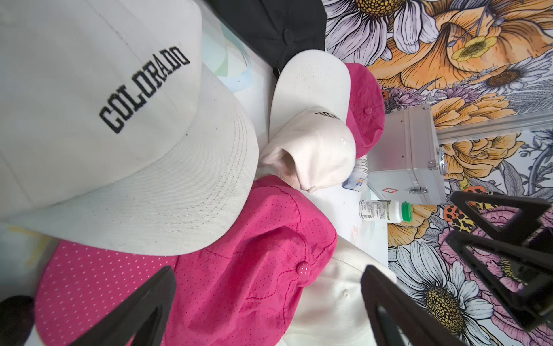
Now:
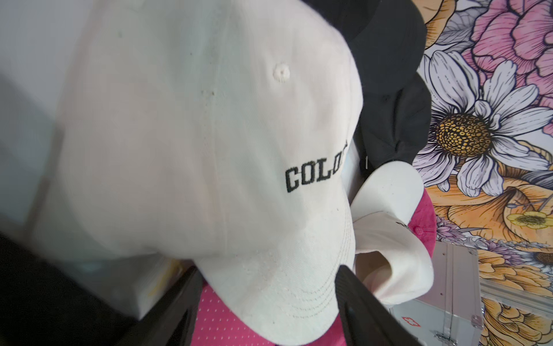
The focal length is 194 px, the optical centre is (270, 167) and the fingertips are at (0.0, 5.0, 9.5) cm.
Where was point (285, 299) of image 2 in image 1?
[159, 221]
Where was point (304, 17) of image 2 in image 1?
out of view
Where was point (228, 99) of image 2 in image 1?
out of view
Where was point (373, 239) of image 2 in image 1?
[282, 138]
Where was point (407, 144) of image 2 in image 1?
[294, 29]
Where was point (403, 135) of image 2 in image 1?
[287, 21]
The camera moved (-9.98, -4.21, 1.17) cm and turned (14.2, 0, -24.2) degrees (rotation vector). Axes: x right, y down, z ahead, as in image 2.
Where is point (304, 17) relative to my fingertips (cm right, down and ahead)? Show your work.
In image 1: out of view, so can't triangulate
Depth ≈ 9.5 cm
Right of the camera ≈ 1.7 cm
Down from the camera ≈ -6.9 cm
Offset = (right, down, depth) - fingertips = (1.7, -6.9, 9.5) - (0.0, 5.0, 9.5) = (1.7, -11.9, 0.0) cm
Is that point where the fingertips would close? no
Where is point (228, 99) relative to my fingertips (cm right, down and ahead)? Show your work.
In image 1: out of view, so can't triangulate
Depth ≈ 8.3 cm
Right of the camera ≈ -1.8 cm
Down from the camera ≈ -2.7 cm
Offset = (right, down, depth) - fingertips = (-1.8, -2.7, 8.3) - (0.0, 5.0, 9.5) = (-1.8, -7.7, -1.2) cm
Is that point where the fingertips would close? no
